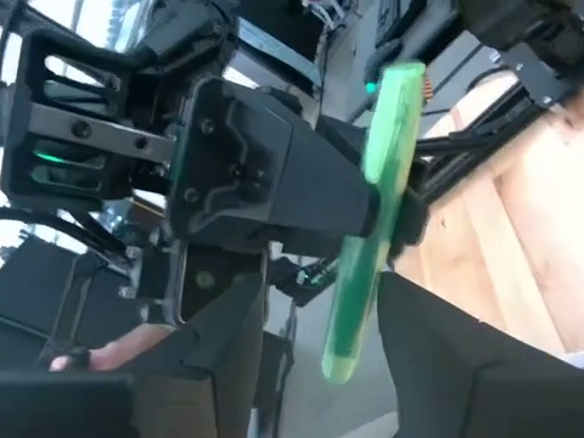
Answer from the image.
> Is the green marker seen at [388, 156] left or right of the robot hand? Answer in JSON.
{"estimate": "right"}
